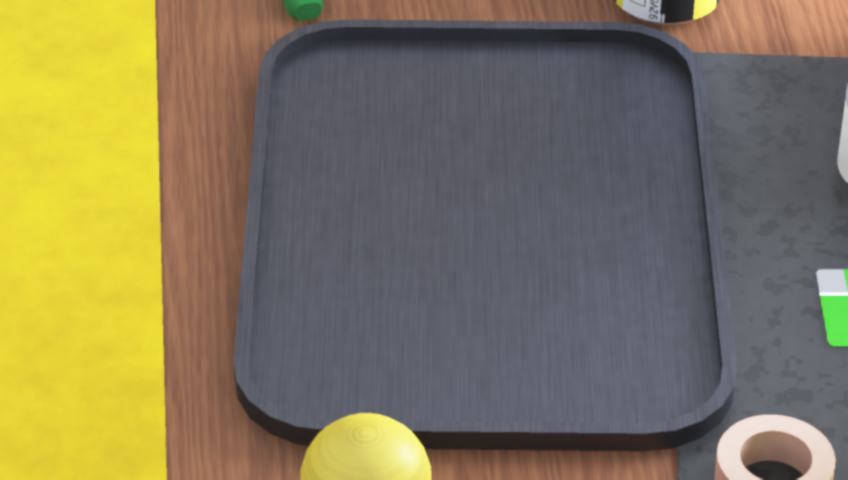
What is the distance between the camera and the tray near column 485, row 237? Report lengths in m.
Approx. 1.35 m.

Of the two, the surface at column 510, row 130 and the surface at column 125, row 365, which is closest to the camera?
The surface at column 510, row 130.

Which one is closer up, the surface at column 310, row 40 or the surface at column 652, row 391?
The surface at column 652, row 391.

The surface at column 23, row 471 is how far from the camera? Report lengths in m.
Approx. 2.06 m.

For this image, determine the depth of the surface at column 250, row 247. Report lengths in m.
Approx. 1.33 m.

